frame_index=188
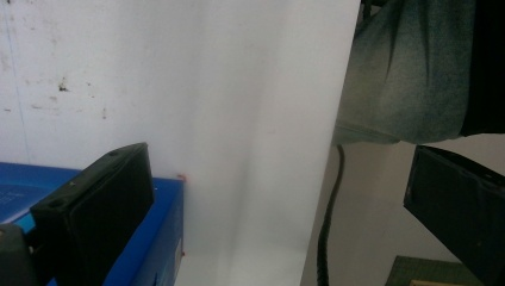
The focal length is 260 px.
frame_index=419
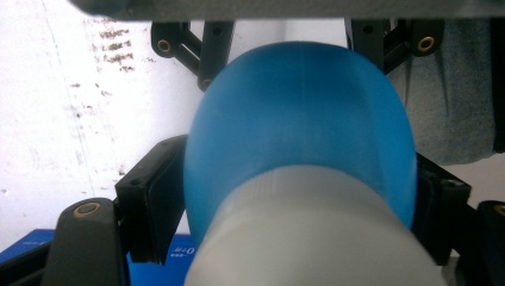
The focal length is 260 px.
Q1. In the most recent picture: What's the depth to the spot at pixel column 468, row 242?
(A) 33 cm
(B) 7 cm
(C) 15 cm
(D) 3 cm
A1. B

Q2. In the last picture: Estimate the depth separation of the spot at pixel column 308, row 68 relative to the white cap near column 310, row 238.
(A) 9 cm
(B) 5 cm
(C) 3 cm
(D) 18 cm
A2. C

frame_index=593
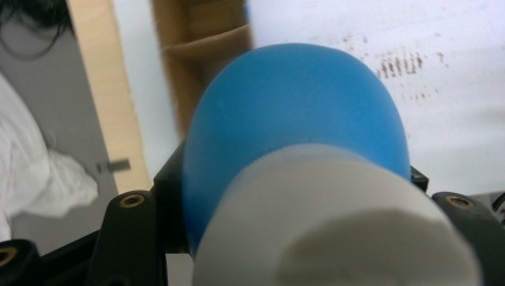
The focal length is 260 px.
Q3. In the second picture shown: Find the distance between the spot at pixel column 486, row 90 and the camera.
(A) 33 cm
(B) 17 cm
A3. A

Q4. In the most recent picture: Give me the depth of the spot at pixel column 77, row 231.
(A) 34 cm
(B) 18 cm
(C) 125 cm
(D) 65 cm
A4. C

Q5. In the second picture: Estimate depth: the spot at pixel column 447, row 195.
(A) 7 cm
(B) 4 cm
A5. A

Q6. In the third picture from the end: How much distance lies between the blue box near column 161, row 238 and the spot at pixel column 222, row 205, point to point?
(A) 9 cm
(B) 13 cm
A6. A

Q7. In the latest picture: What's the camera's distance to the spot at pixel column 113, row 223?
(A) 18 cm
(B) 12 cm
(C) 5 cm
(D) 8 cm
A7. D

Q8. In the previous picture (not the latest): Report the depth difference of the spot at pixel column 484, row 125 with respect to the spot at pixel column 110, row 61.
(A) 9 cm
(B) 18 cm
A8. A

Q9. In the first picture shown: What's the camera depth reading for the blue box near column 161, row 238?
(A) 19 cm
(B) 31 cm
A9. A

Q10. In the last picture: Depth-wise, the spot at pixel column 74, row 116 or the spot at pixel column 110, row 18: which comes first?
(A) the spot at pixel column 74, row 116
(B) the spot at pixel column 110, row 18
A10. B

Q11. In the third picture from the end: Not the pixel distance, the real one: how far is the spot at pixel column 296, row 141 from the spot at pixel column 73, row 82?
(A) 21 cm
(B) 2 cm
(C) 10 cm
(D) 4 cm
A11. A

